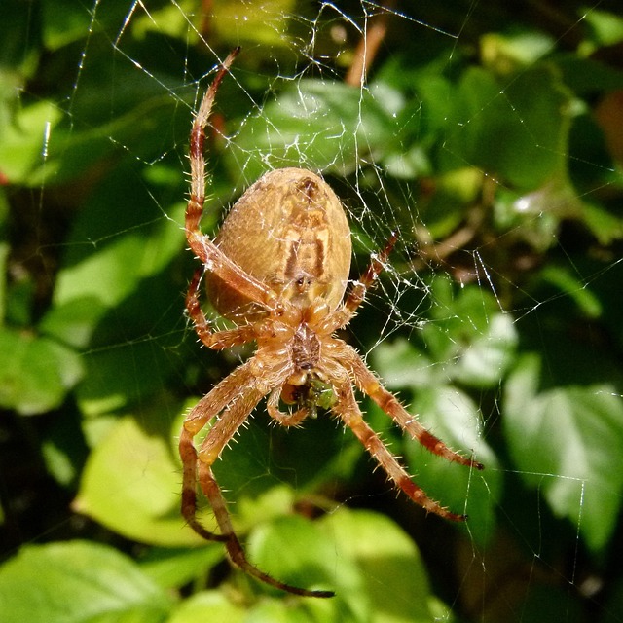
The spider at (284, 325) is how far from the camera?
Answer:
About 78mm.
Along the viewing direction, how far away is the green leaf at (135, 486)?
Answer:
About 81mm.
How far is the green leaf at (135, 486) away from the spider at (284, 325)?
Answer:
About 18mm.
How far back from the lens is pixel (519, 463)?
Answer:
About 75mm.
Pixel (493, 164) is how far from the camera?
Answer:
About 79mm.
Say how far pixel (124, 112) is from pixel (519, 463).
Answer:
About 44mm.
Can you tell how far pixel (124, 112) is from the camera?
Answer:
About 84mm.
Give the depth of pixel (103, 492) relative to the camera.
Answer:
About 81mm.
